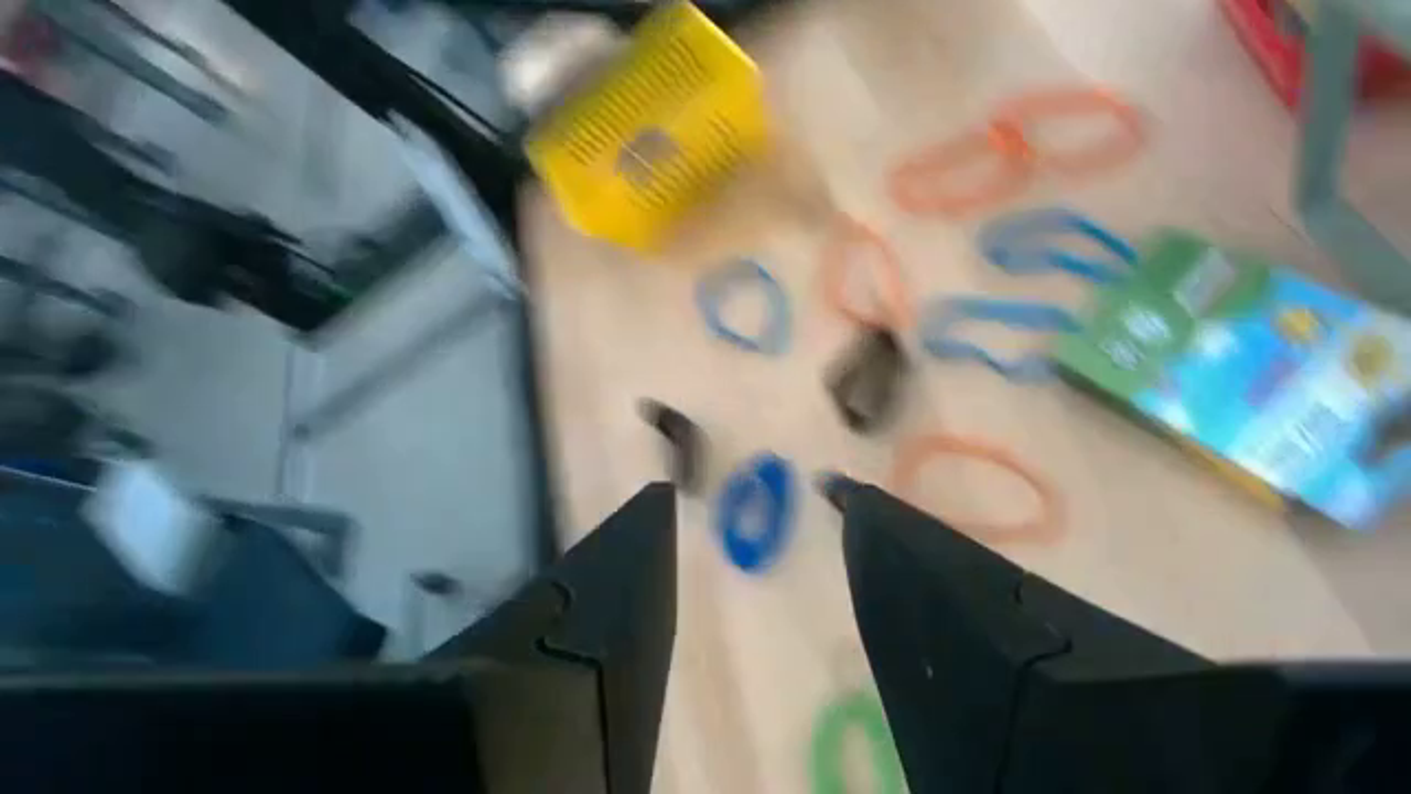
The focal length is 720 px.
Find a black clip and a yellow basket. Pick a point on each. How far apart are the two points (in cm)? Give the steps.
Black clip: pixel (869, 371), depth ≈ 36.9 cm
Yellow basket: pixel (658, 95), depth ≈ 52.3 cm
Offset in the image plane ≈ 23.8 cm
Depth offset = 52.3 - 36.9 = 15.4 cm
Distance = sqrt(offset in the image plane^2 + depth offset^2) = sqrt(23.8^2 + 15.4^2) = 28.3 cm
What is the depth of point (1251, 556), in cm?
26.3
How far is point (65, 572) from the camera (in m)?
0.99
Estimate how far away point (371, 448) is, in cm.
204.8
